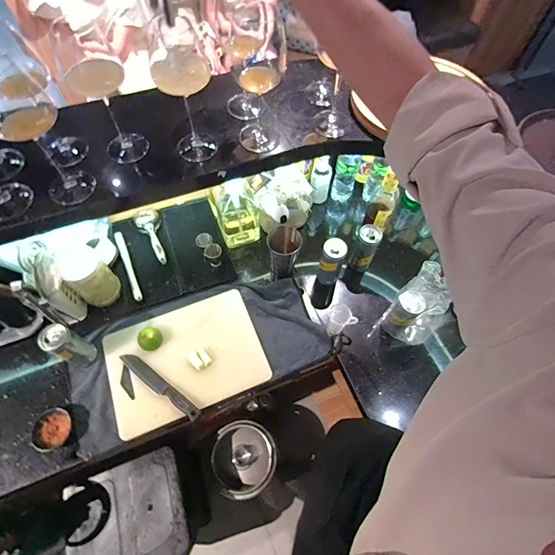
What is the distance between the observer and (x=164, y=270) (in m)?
0.872

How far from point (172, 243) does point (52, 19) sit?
118.5cm

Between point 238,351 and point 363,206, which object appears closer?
point 238,351

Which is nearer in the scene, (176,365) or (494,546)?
(494,546)

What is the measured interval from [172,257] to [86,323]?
0.258 meters

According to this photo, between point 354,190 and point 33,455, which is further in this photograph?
point 354,190

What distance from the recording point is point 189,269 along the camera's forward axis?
885 millimetres

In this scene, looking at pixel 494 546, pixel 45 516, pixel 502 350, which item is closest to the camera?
pixel 494 546

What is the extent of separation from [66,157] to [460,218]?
0.672 meters

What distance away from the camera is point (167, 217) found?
94.6cm

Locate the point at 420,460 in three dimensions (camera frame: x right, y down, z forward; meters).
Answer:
(0.149, 0.190, 0.347)

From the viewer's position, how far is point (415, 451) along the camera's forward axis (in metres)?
0.364

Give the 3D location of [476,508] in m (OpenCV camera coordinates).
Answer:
(0.138, 0.160, 0.232)

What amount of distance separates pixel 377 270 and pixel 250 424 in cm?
70.3

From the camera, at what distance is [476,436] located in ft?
0.866

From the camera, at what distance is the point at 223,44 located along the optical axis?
1.846 ft

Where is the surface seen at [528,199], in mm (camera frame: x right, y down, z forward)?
(183, -56, 244)

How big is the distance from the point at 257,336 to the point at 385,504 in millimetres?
462

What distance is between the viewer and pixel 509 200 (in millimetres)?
246

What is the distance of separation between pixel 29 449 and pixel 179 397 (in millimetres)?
314

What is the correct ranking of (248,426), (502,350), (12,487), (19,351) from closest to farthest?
(502,350) → (12,487) → (19,351) → (248,426)

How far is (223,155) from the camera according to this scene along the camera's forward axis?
0.654 metres

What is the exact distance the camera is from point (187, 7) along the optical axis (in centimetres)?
150.5
